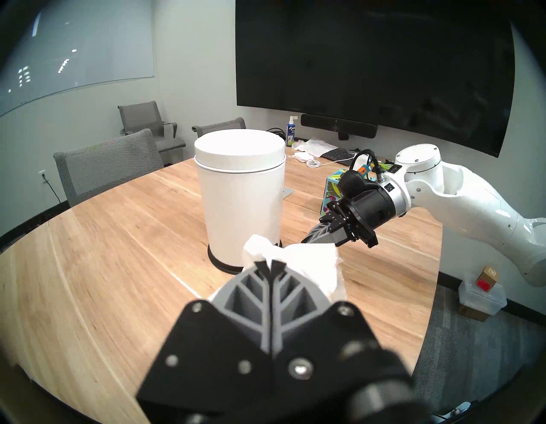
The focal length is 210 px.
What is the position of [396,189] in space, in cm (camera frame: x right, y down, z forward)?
(20.6, -3.5, 32.7)

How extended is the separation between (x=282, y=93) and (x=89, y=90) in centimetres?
197.5

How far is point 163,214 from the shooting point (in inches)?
24.65

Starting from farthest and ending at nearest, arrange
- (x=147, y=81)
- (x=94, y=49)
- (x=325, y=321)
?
(x=147, y=81) > (x=94, y=49) > (x=325, y=321)

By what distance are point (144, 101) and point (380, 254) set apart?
2.776m

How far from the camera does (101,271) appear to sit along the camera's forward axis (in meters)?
0.423

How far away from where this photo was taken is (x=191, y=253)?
0.492m

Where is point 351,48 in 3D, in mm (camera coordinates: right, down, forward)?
(414, -844, 958)

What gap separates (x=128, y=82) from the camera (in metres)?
1.950

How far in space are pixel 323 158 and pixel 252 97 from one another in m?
0.727

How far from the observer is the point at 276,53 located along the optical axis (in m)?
1.192

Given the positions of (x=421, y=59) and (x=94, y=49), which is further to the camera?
(x=94, y=49)

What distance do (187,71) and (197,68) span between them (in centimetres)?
17.0

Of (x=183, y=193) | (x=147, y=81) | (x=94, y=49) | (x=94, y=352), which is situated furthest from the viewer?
(x=147, y=81)

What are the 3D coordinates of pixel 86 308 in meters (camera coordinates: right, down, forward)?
(-0.371, 0.195, 0.340)

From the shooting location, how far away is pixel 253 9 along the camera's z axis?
44.15 inches

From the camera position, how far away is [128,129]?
201.9 cm

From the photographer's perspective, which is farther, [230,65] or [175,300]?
[230,65]

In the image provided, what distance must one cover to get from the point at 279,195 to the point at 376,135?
0.950 m

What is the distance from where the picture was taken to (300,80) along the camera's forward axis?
1.188 meters

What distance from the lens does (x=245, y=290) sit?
89 mm

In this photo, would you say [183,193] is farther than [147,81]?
No

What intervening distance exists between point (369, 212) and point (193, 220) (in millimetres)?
479
